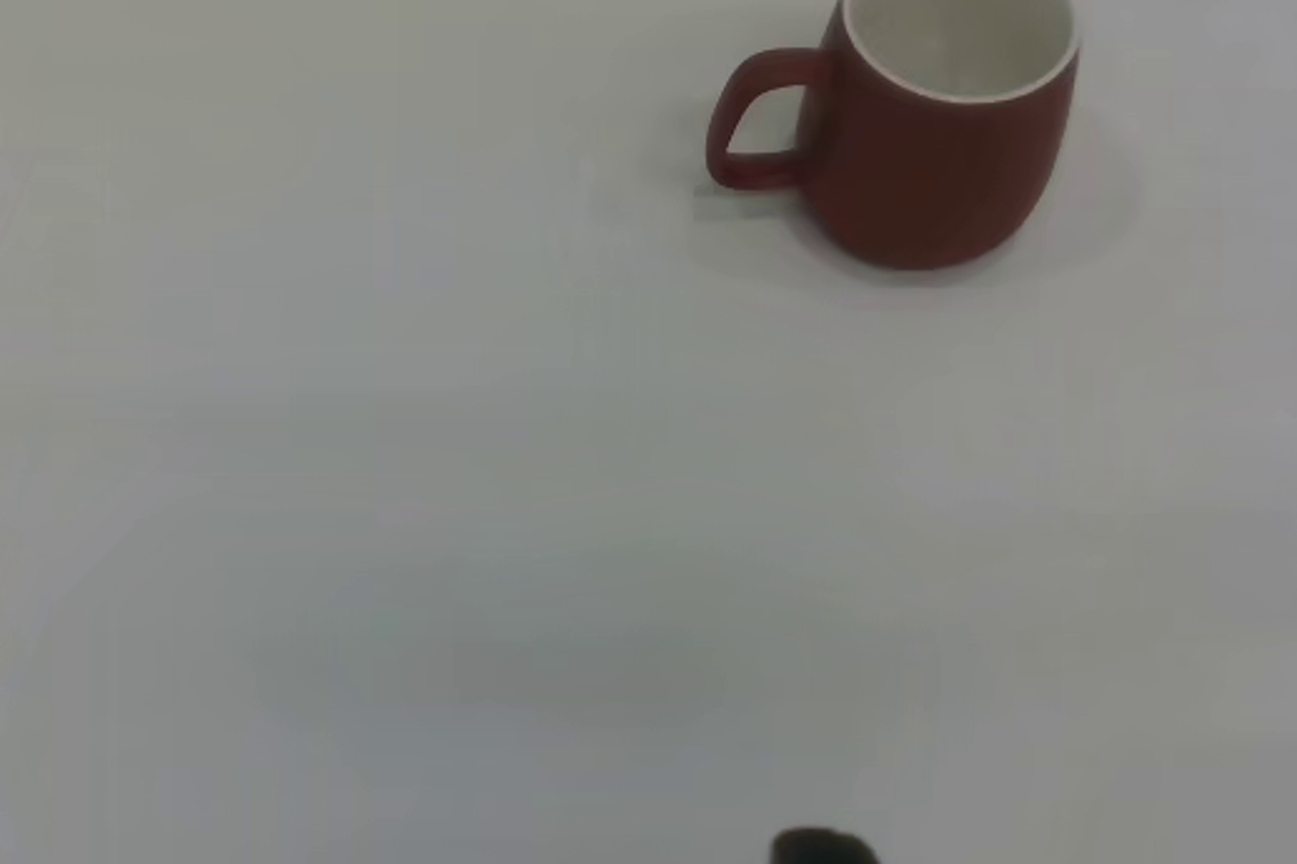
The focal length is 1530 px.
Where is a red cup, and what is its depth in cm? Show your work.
Pixel: (942, 68)
Opposite edges: (712, 117), (1065, 117)
Size in pixels = 1065 - 712 = 353 px
True size: about 12.2 cm
Distance = focal length * true size / size in pixels = 1530 * 12.2 / 353 = 52.9 cm
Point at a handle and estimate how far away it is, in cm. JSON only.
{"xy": [774, 68], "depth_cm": 53.9}
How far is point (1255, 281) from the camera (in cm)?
57.3
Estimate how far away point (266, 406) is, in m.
0.567
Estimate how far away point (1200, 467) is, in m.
0.541
